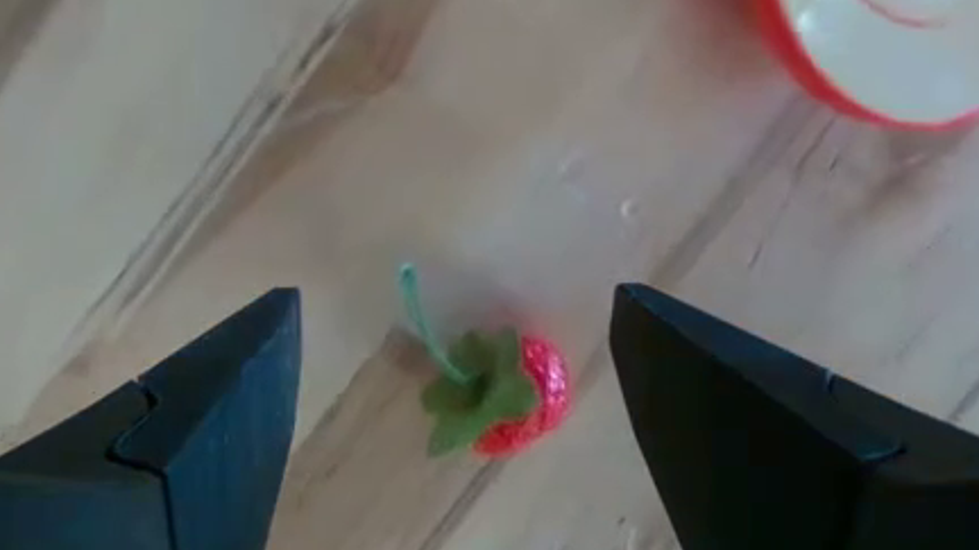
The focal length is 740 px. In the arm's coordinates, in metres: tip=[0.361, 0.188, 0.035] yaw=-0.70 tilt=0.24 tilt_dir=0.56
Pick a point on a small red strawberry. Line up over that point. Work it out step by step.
Small red strawberry: at (504, 394)
Going straight down, the gripper lands at: (438, 252)
Offset right in the image: about 0.011 m
Offset up in the image: about -0.024 m
Image right, in the arm's axes = (cos(yaw), sin(yaw)) = (cos(-0.70), sin(-0.70)) = (0.765, -0.644)
Image up, in the arm's axes = (-sin(yaw), cos(yaw)) = (0.644, 0.765)
Move = offset right * image right + offset up * image up = 0.011 * (0.765, -0.644) + (-0.024) * (0.644, 0.765) = (-0.007, -0.025) m
New position = tip + move = (0.361, 0.188) + (-0.007, -0.025) = (0.354, 0.163) m
Distance to move = sqrt((-0.007)^2 + (-0.025)^2) = 0.026 m
Lined up already (within 0.02 m)? 0.026 >= 0.02, so no
